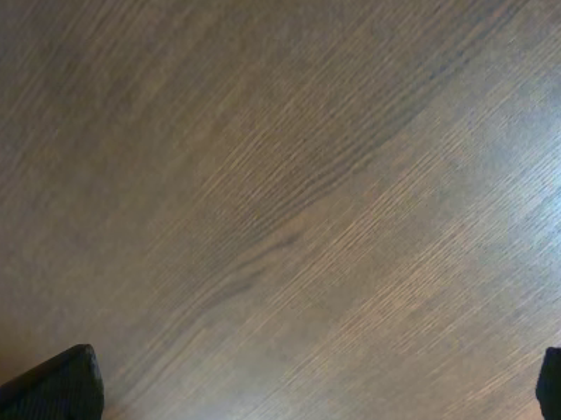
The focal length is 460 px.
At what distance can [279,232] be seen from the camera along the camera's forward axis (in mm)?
321

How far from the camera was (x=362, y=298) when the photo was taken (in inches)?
12.82

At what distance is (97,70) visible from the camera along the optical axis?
1.008 feet

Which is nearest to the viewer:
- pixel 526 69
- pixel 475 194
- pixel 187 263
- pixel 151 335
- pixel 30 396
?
pixel 30 396

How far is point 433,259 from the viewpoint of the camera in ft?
1.012

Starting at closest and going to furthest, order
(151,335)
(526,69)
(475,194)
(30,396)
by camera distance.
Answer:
1. (30,396)
2. (526,69)
3. (475,194)
4. (151,335)

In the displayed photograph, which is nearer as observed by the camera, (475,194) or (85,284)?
(475,194)

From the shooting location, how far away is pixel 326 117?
29.2 cm

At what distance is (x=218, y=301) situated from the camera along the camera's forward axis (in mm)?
344

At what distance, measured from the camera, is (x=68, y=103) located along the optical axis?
31.7cm

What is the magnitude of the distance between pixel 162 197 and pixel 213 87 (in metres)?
0.085

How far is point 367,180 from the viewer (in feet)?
0.983

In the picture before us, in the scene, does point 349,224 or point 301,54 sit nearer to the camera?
point 301,54

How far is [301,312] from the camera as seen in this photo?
1.104 ft

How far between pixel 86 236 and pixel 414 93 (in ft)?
0.824

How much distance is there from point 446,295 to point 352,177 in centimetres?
10.9

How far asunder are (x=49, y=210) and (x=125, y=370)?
0.453ft

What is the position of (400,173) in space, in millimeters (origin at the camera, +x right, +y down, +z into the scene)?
(79, -24, 295)

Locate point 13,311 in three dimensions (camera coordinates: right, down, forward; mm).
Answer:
(-206, 78, 375)

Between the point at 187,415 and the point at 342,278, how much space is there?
0.176 metres

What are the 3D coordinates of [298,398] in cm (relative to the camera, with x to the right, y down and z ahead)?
(1.5, 14.7, 36.0)

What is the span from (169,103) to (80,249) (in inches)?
5.13

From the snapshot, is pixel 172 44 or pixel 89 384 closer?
pixel 89 384
